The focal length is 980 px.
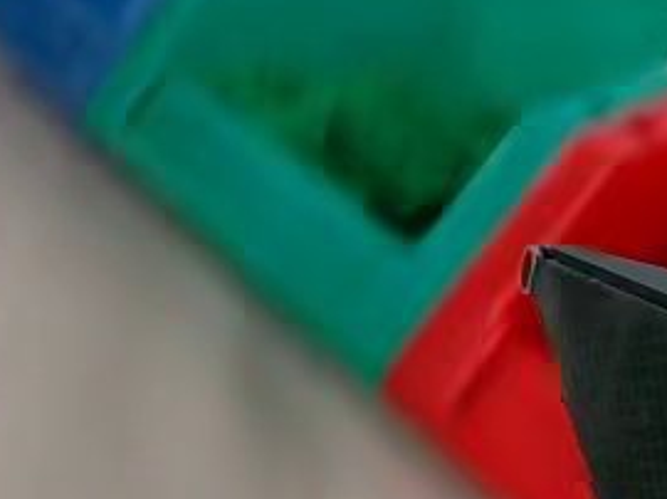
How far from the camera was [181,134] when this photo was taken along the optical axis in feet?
0.863

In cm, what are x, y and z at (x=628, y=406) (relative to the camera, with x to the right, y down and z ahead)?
(2.5, 1.3, 9.0)

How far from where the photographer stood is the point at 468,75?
0.368 m

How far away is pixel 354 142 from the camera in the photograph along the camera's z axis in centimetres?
28.9

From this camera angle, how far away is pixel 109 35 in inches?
10.83

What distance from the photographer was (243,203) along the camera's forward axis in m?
0.253

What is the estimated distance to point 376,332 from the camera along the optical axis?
0.219 metres

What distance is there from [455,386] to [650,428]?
121 mm

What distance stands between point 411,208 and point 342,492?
0.090m

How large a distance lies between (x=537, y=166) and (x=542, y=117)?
12mm

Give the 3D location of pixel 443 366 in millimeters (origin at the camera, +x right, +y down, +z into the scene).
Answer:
(22, 24, 209)

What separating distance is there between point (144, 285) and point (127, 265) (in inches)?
0.41

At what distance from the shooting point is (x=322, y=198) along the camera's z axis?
0.768ft

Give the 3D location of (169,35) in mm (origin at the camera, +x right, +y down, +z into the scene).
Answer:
(-45, -59, 266)

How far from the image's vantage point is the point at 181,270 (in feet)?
0.914

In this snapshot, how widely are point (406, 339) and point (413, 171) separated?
0.288 ft

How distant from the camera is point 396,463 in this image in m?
0.233
